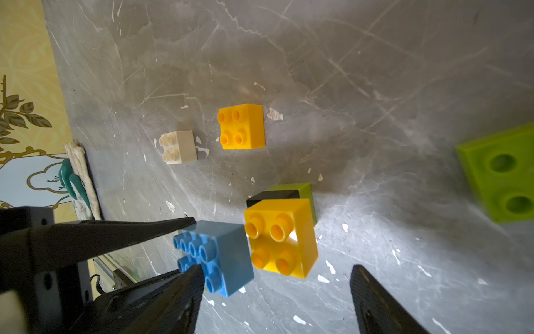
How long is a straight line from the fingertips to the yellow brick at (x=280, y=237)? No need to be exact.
~0.02 m.

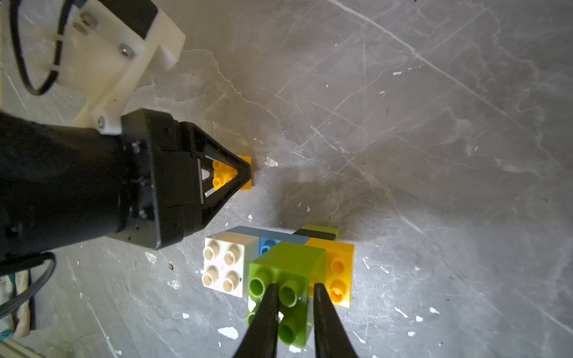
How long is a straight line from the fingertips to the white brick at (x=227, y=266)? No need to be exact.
~0.05 m.

